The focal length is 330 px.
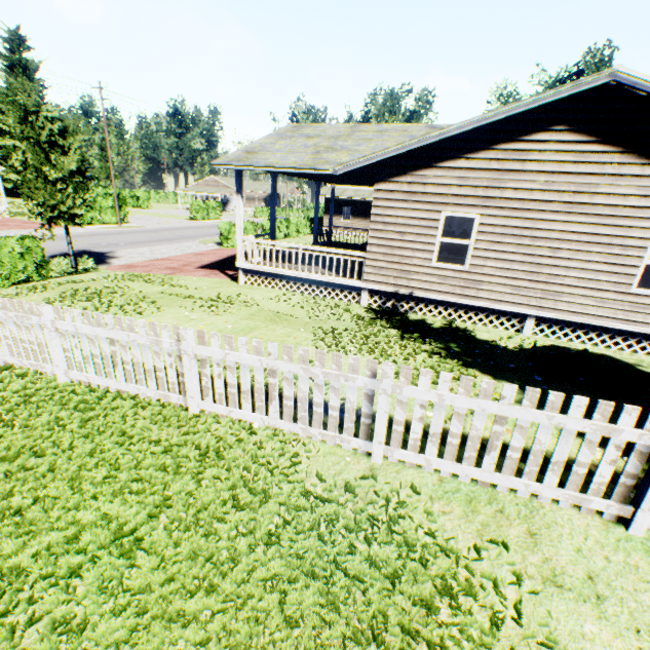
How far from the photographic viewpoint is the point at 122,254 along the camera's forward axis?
2005cm

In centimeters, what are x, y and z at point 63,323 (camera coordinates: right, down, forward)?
(-373, -2, 466)

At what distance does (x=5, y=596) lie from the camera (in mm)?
2248

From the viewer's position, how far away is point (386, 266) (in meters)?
10.6

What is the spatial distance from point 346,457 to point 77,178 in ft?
52.9

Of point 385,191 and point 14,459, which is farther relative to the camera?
point 385,191

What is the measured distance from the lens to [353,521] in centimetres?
300

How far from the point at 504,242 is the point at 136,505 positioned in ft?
33.0

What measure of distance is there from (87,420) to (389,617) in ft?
13.5

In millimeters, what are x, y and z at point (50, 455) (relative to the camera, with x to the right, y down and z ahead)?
(-3106, 1475, 3712)

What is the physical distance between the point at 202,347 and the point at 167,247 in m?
22.3

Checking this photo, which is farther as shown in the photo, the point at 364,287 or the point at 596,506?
the point at 364,287

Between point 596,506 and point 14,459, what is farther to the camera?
point 14,459

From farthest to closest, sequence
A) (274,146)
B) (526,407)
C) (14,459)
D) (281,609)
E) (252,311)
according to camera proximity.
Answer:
1. (274,146)
2. (252,311)
3. (14,459)
4. (526,407)
5. (281,609)

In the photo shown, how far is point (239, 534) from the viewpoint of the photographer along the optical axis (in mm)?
2795

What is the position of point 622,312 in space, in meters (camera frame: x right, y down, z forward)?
(7.95, -0.33, 8.82)

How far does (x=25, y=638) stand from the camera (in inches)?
82.8

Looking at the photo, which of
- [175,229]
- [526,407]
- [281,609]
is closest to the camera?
[281,609]

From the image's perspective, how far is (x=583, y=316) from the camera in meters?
9.16

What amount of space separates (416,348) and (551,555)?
4.17m

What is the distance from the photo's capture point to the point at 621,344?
912 centimetres

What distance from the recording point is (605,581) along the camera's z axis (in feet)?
8.72

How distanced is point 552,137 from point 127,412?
35.7 ft
